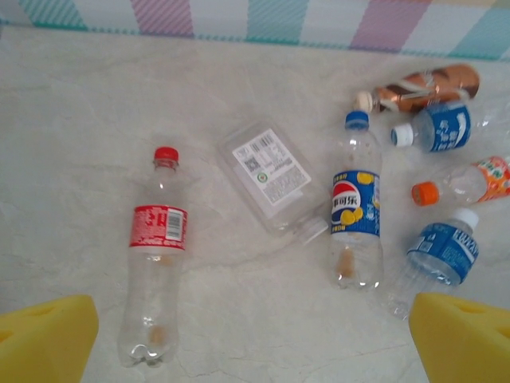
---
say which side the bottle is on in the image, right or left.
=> right
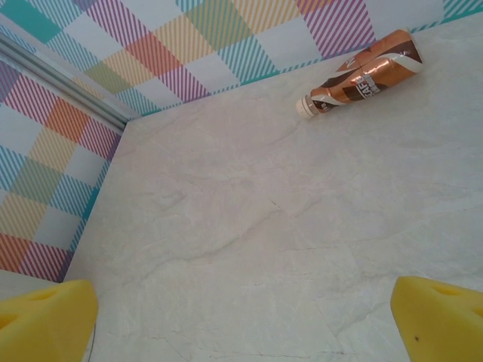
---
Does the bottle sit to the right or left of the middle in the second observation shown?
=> right
